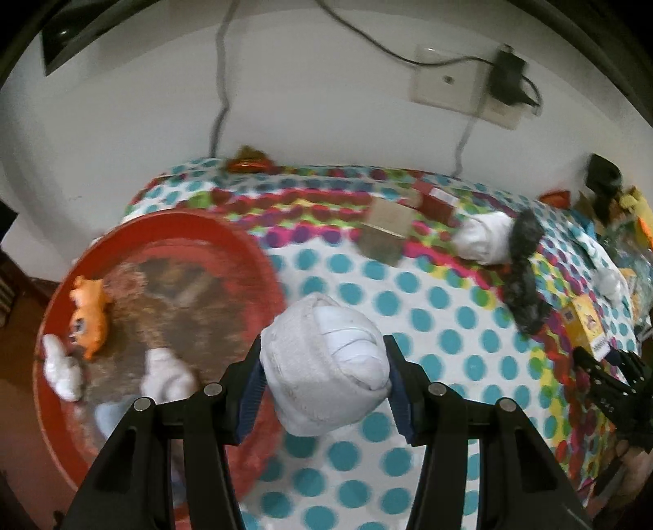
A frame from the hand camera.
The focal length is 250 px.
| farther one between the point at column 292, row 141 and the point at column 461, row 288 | The point at column 292, row 141 |
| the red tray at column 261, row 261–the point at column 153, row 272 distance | 15.3 cm |
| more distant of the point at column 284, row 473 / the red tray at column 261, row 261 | The red tray at column 261, row 261 |
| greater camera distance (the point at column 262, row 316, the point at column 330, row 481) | The point at column 262, row 316 |
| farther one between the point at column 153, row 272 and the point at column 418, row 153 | The point at column 418, row 153 |
